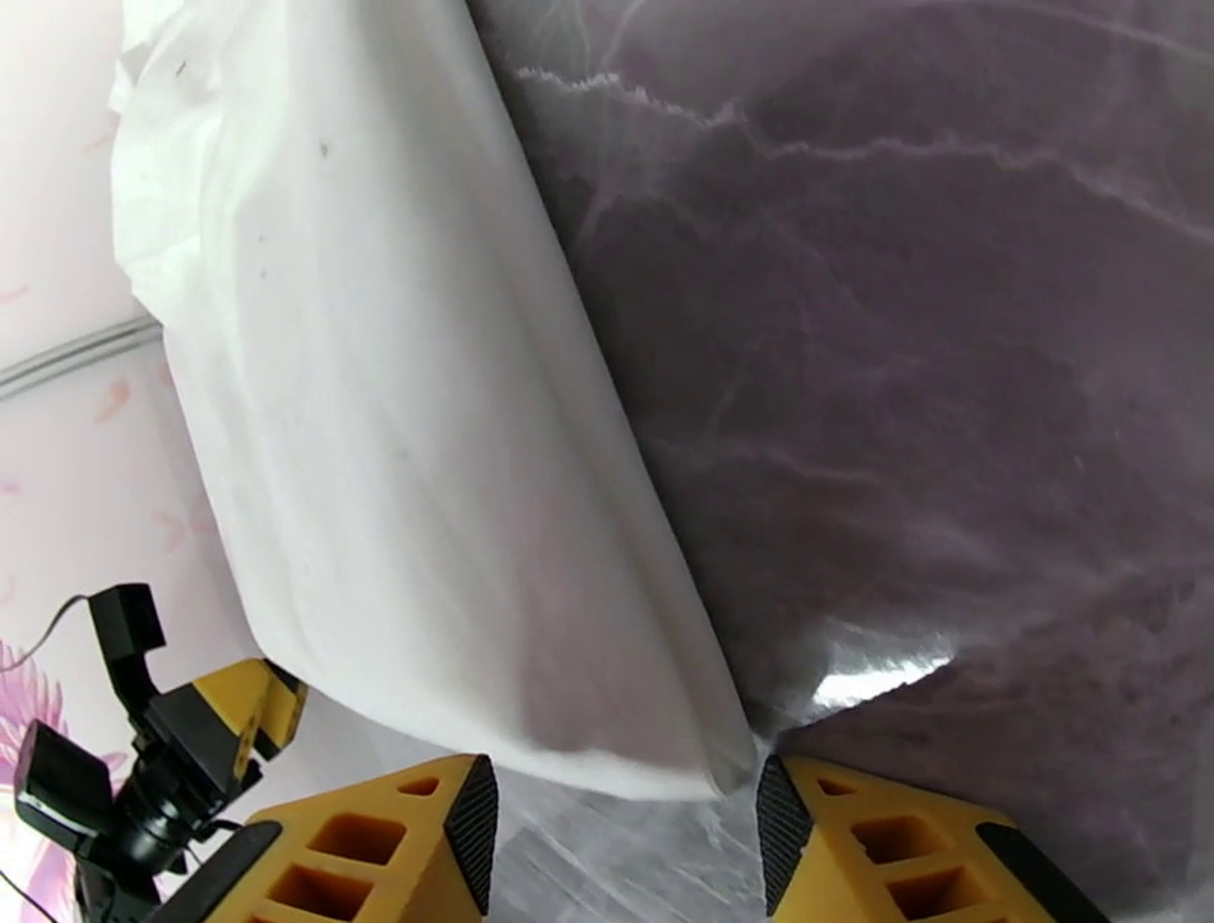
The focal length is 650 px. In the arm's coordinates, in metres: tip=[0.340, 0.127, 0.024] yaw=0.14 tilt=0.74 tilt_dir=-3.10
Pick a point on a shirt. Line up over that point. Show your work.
Shirt: at (408, 424)
Going straight down, the gripper lands at: (641, 784)
Gap right in the image ≈ -0.036 m
Gap up in the image ≈ 0.053 m
Image right, in the arm's axes = (cos(yaw), sin(yaw)) = (cos(0.14), sin(0.14)) = (0.990, 0.140)
Image up, in the arm's axes = (-sin(yaw), cos(yaw)) = (-0.140, 0.990)
Move = gap right × image right + gap up × image up = -0.036 × (0.990, 0.140) + 0.053 × (-0.140, 0.990) = (-0.043, 0.047) m
New position = tip + move = (0.340, 0.127) + (-0.043, 0.047) = (0.297, 0.174) m
Distance to move = √((-0.043)² + 0.047²) = 0.064 m
Lined up before the move (within 0.02 m)? 0.064 ≥ 0.02, so no
